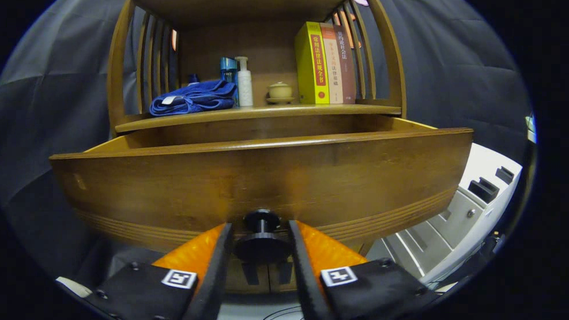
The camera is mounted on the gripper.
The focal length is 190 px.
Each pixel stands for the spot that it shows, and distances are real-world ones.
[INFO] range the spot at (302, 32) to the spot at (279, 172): 57.1 centimetres
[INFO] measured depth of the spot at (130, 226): 14.8 centimetres
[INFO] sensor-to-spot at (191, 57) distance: 55.3 centimetres
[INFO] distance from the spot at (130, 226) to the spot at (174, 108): 32.8 centimetres
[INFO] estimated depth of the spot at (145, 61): 34.5 centimetres
